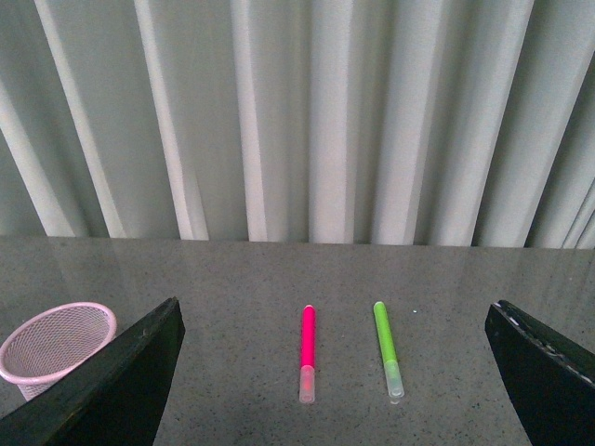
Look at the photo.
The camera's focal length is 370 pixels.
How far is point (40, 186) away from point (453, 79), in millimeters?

It's about 685 millimetres.

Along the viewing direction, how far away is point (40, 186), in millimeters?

Point (40, 186) sits about 618 millimetres away.

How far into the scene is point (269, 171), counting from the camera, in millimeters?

Roughly 590 millimetres.

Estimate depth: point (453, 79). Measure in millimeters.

Its depth is about 546 millimetres.

